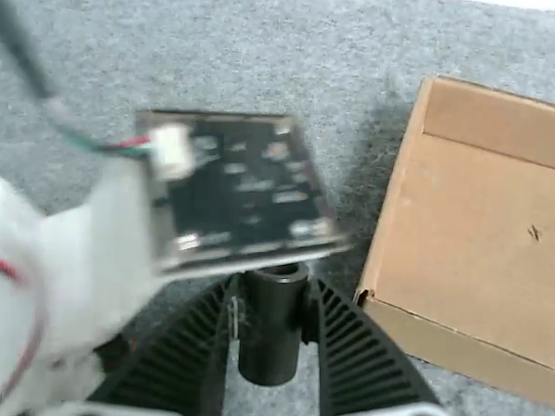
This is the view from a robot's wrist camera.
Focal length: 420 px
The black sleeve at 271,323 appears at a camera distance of 119 millimetres.
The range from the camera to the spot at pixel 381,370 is 88 millimetres.
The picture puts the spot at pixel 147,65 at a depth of 317 millimetres.
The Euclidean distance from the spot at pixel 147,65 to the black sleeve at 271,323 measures 260 millimetres.
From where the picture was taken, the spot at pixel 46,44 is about 331 millimetres away.
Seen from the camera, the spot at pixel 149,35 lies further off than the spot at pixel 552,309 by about 147 millimetres.
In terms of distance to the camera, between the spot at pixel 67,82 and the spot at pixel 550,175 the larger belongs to the spot at pixel 67,82.
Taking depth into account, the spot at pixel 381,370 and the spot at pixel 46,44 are 353 millimetres apart.
